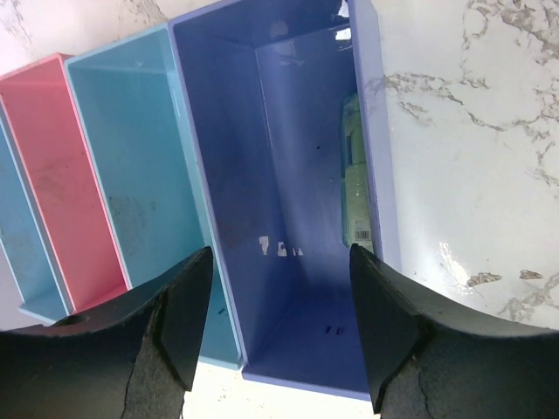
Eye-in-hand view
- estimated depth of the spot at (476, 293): 0.186 m.
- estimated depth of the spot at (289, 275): 0.222 m.
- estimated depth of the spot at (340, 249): 0.215 m.
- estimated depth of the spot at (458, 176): 0.173 m.
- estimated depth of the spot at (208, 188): 0.155 m.
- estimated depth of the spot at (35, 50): 0.292 m.
